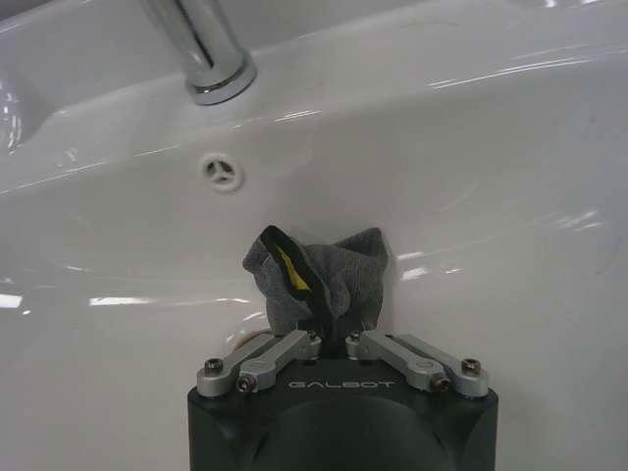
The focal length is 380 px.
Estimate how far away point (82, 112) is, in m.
0.315
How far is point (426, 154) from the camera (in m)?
0.214
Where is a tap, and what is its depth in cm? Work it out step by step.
Pixel: (219, 68)
Edge pixels: (179, 53), (229, 27)
Apparent span = sqrt((229 - 179)^2 + (53 - 27)^2) = 56 px
Physical span: about 3.5 cm
Distance from the camera = focal length * physical span / apparent span = 380 * 3.5 / 56 = 23.8 cm
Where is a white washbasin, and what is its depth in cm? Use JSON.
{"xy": [458, 127], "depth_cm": 20.2}
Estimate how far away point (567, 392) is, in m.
0.196
